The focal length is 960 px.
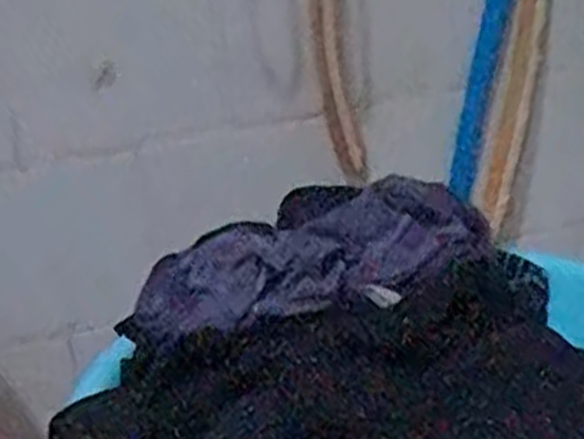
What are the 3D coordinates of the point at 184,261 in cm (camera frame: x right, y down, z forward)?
(-6.2, 2.4, 55.3)

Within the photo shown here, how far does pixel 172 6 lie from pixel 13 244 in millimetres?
214

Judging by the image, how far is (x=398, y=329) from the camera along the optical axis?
56.0 centimetres

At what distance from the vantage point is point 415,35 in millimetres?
706

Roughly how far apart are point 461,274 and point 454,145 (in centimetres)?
18.1

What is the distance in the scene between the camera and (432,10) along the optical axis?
0.700m

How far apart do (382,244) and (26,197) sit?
25.8 centimetres

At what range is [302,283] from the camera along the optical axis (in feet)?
1.751

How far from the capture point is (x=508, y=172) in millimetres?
724

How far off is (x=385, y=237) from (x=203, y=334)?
13.7 cm

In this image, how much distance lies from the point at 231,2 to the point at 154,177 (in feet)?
0.479

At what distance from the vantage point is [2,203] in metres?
0.673

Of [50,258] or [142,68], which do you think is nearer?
[142,68]

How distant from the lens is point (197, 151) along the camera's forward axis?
2.384 ft

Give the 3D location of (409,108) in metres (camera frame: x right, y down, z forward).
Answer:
(0.089, -0.084, 0.733)

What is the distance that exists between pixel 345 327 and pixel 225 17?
9.48 inches

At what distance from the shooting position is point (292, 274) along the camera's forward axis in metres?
0.533

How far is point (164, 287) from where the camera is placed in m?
0.557

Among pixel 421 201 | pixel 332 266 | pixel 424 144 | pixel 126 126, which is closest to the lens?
pixel 332 266

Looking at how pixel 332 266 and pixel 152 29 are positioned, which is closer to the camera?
pixel 332 266

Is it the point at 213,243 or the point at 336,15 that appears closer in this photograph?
the point at 213,243

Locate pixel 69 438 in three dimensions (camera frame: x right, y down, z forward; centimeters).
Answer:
(-11.6, 11.4, 49.9)

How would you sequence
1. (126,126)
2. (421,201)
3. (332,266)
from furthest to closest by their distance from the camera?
(126,126) → (421,201) → (332,266)
